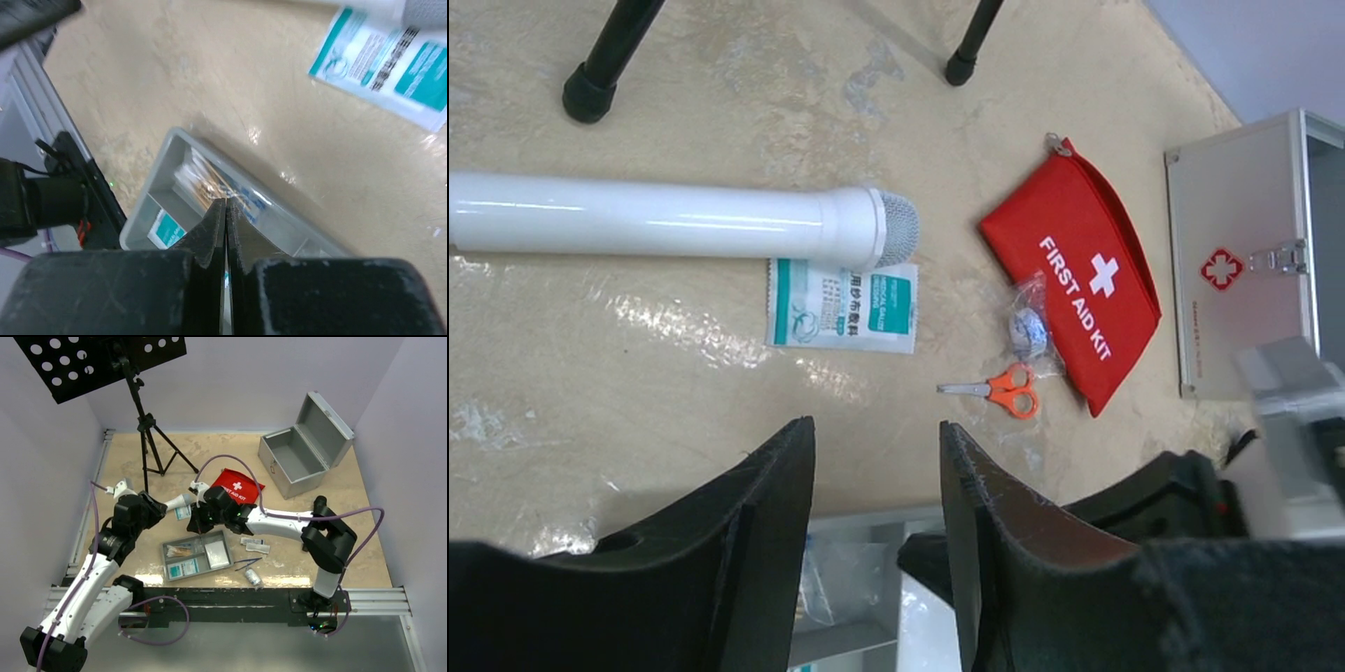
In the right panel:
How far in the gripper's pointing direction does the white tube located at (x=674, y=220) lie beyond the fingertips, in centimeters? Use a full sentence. Along the tool axis, the white tube located at (x=674, y=220) sits beyond the tool tip by 12.4 centimeters.
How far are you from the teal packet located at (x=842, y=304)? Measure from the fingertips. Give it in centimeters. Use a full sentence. Distance from the claw tips to the teal packet located at (x=842, y=304) is estimated at 18.4 centimeters.
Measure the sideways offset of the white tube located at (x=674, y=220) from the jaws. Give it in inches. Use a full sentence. The side offset from the fingertips to the white tube located at (x=674, y=220) works out to 3.8 inches left.
